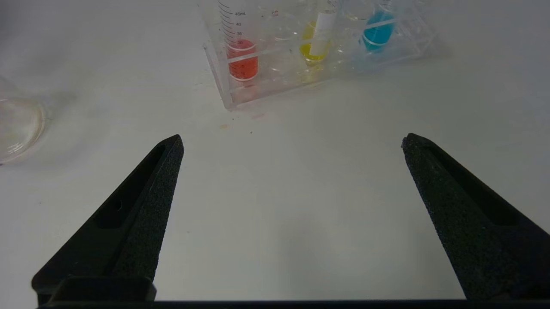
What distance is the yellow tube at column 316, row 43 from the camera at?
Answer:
288 mm
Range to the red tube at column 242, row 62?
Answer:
280 mm
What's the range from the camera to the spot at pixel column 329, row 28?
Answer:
262 mm
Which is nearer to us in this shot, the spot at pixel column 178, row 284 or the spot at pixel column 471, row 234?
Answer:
the spot at pixel column 471, row 234
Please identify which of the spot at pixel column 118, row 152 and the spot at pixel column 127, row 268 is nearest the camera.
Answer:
the spot at pixel column 127, row 268
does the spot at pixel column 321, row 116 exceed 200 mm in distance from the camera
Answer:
yes
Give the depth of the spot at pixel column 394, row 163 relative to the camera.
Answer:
280 mm
